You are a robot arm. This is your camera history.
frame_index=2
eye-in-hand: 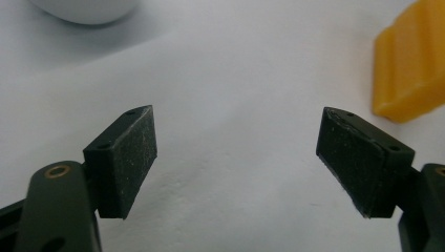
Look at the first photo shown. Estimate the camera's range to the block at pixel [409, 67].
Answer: about 17.5 cm
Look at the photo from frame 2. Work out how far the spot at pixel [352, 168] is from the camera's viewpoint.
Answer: about 8.4 cm
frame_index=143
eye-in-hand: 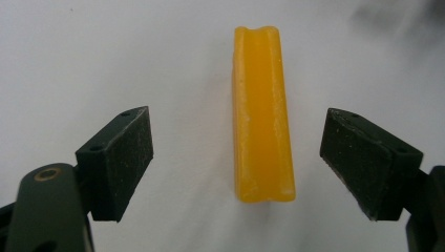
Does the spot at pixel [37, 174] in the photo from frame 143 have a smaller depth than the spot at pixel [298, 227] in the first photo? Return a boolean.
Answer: true
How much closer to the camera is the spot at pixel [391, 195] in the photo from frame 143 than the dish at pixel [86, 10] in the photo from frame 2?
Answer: 7.8 cm
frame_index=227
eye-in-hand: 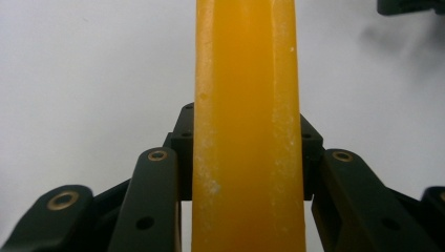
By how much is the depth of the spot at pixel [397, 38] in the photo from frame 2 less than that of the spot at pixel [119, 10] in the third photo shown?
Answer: 3.6 cm
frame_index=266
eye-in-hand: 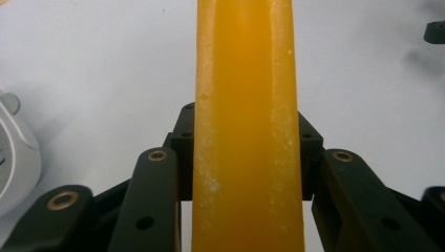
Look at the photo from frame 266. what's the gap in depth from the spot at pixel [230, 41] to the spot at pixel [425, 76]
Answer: about 17.9 cm
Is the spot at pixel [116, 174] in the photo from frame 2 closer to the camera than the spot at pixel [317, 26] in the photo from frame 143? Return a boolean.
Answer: true
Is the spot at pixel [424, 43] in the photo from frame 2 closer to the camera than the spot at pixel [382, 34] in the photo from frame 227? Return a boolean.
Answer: true
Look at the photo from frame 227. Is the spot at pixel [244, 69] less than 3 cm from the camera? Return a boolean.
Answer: false
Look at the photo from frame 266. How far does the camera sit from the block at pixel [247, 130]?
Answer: about 7.2 cm
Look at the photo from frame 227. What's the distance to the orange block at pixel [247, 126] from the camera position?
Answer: about 7.1 cm
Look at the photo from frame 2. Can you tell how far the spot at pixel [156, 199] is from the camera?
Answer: about 13.3 cm
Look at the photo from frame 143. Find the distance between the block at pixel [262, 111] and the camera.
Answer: about 13.1 cm
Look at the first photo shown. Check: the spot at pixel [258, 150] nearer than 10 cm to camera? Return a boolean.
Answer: false
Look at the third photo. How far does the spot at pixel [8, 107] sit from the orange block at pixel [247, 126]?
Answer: about 24.7 cm
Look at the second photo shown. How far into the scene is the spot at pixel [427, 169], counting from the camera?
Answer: about 18.8 cm
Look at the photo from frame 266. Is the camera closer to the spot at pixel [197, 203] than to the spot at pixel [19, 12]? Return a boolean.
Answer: true
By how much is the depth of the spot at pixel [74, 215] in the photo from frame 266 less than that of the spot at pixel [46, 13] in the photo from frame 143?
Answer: 18.1 cm
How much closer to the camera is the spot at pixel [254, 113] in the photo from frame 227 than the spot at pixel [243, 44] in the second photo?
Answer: 7.3 cm
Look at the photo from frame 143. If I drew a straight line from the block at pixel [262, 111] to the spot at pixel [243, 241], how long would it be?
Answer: about 10.6 cm
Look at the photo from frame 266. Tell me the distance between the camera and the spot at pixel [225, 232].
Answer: about 6.7 cm
